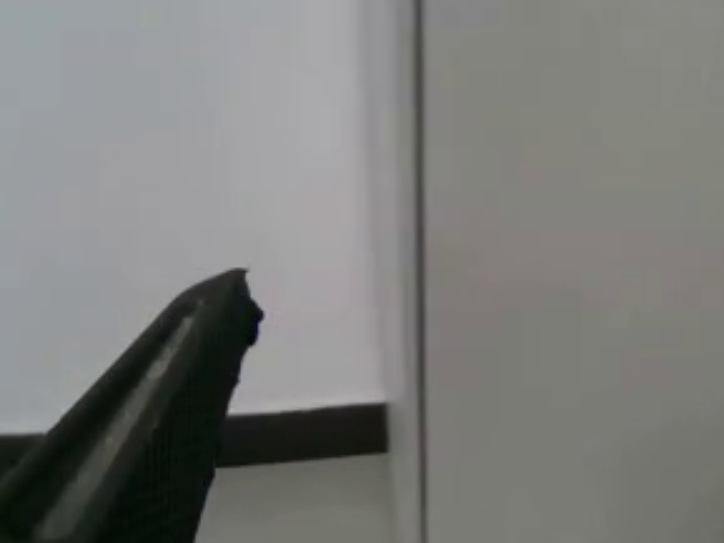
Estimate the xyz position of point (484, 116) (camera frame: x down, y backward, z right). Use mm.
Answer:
(-63, -334, 50)

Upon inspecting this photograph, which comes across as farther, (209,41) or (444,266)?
(209,41)

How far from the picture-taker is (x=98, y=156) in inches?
22.78

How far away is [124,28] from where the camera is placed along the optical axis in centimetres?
53.7

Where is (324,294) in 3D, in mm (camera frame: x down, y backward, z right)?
(18, -651, -28)

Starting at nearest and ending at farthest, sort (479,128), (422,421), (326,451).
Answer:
(479,128) → (422,421) → (326,451)

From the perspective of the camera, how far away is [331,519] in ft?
2.231

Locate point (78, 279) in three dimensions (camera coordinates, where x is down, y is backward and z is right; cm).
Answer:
(0.7, -62.8, -20.1)

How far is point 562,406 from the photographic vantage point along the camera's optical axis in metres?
0.440

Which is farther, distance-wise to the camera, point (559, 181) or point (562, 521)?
point (562, 521)

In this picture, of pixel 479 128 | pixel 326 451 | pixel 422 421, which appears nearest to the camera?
pixel 479 128

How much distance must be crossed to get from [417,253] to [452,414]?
0.108m

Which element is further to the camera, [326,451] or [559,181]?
[326,451]

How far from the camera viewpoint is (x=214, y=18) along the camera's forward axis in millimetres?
535

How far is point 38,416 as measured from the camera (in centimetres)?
69.0

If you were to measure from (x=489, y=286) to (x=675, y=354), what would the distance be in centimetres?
12.1

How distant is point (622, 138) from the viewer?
0.344m

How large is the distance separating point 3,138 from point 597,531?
463mm

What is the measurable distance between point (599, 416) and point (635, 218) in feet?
0.438

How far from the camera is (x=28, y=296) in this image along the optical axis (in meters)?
0.632

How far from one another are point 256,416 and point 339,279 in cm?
15.1

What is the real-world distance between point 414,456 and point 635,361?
0.439 feet

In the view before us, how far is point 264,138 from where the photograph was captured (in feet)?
1.897
